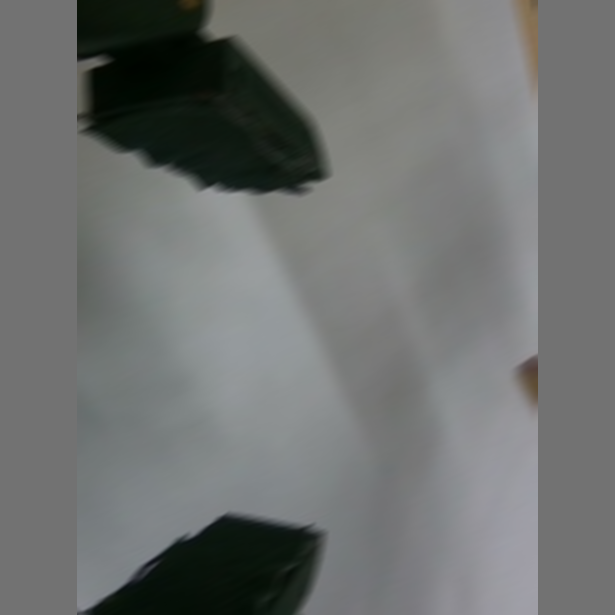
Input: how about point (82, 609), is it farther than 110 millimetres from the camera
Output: Yes
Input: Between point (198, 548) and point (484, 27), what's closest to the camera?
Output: Point (198, 548)
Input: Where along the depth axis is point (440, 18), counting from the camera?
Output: 301 millimetres
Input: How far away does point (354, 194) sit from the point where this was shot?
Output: 249 millimetres
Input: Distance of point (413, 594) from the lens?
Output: 293 millimetres
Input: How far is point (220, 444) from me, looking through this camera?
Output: 196 millimetres
